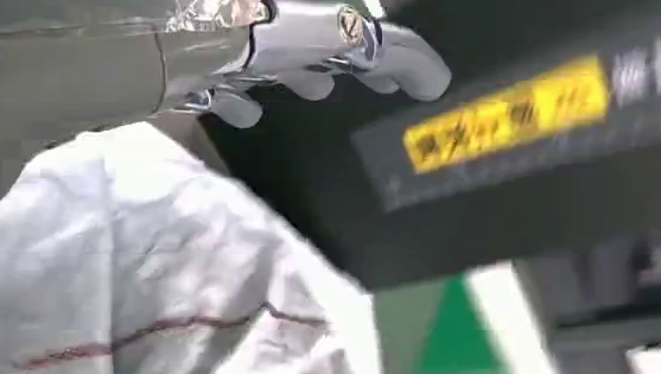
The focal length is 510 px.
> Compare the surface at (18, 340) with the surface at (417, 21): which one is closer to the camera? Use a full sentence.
Comparing the surface at (18, 340) and the surface at (417, 21), the smaller distance from the camera belongs to the surface at (18, 340).
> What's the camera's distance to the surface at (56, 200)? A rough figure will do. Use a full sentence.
The picture puts the surface at (56, 200) at a depth of 225mm.
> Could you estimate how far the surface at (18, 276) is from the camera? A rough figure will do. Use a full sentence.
The surface at (18, 276) has a depth from the camera of 200mm.
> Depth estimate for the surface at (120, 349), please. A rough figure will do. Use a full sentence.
The surface at (120, 349) has a depth from the camera of 224mm.
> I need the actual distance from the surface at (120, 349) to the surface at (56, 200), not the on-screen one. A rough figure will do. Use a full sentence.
In the real scene, the surface at (120, 349) and the surface at (56, 200) are separated by 73mm, point to point.
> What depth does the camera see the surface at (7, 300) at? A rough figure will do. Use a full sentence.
In this image, the depth of the surface at (7, 300) is roughly 194mm.
